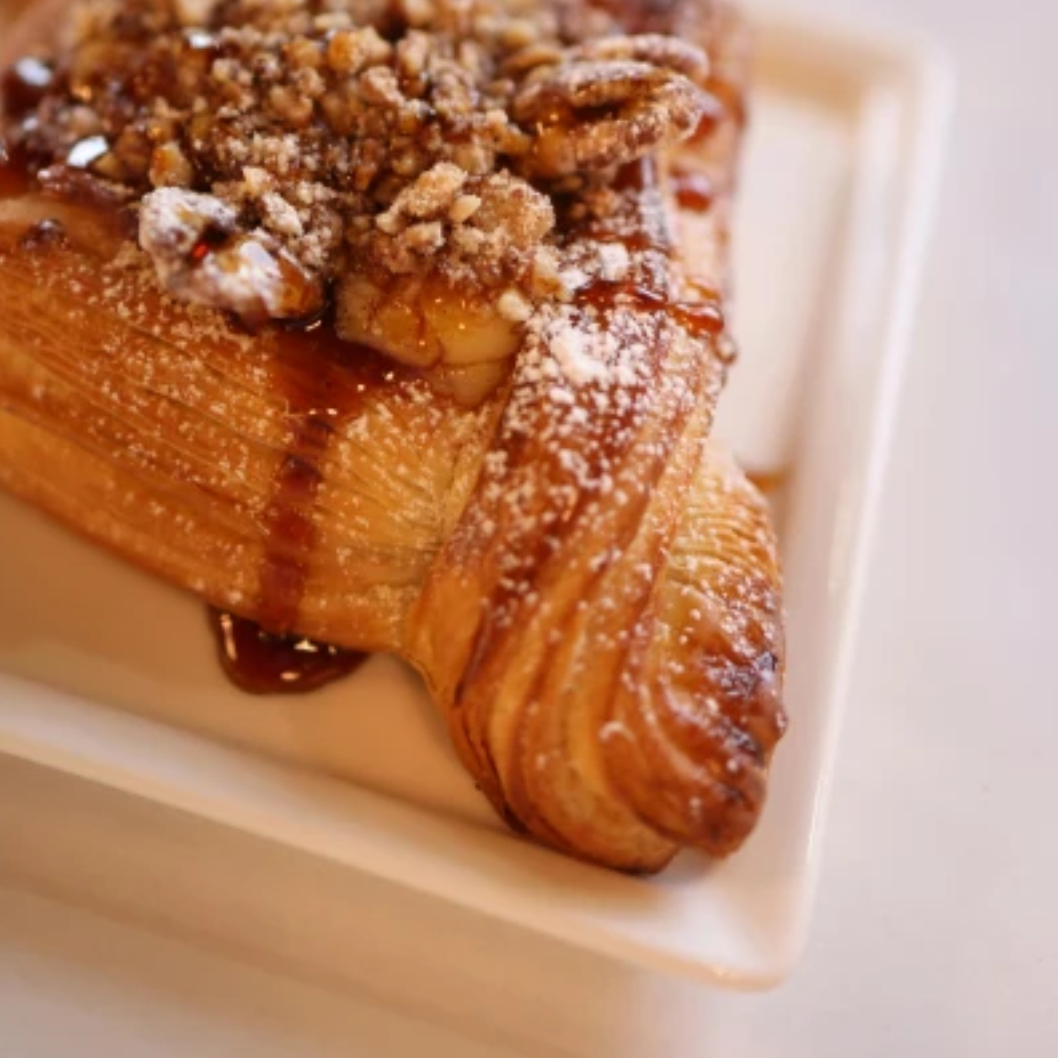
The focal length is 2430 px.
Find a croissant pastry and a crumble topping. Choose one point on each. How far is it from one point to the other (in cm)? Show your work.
Croissant pastry: pixel (375, 311), depth ≈ 22.8 cm
Crumble topping: pixel (340, 86), depth ≈ 24.1 cm
Gap across the image ≈ 2.2 cm
Depth gap = 24.1 - 22.8 = 1.3 cm
Straight-line distance = sqrt(gap across the image^2 + depth gap^2) = sqrt(2.2^2 + 1.3^2) = 2.6 cm
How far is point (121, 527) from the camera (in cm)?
23.5
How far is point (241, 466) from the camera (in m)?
0.23
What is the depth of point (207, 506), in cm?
23.1
